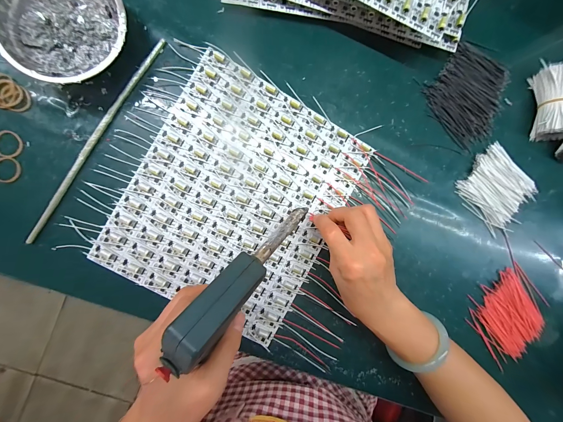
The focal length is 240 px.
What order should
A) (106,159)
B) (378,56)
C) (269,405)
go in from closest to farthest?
(269,405) < (106,159) < (378,56)

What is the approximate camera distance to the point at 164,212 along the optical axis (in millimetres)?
285

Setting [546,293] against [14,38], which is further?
[546,293]

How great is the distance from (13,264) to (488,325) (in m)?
0.598

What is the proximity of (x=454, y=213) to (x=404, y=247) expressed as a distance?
8.8 centimetres

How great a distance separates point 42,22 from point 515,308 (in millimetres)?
680

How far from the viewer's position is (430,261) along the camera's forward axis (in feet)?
1.052

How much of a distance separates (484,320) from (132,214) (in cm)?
48.3

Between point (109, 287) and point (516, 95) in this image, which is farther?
point (516, 95)

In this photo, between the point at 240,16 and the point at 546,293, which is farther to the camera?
the point at 546,293

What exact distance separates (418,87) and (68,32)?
1.396 ft

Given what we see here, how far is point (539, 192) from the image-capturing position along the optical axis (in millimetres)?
325

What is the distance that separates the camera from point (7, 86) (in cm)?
26.4

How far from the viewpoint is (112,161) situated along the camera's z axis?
278 mm

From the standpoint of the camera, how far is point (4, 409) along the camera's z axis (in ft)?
3.126

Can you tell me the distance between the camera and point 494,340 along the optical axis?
327mm

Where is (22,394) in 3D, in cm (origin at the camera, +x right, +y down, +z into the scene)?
(-106.7, 75.3, 97.4)

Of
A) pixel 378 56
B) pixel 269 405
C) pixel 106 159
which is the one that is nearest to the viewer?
pixel 269 405

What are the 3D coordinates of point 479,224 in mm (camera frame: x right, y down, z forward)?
(274, 19, 327)

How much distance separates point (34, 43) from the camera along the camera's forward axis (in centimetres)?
25.9

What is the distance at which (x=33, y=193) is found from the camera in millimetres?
272

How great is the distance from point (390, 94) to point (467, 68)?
0.105 meters

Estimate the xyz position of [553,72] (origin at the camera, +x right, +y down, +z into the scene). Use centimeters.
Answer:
(34.6, -17.6, 30.1)
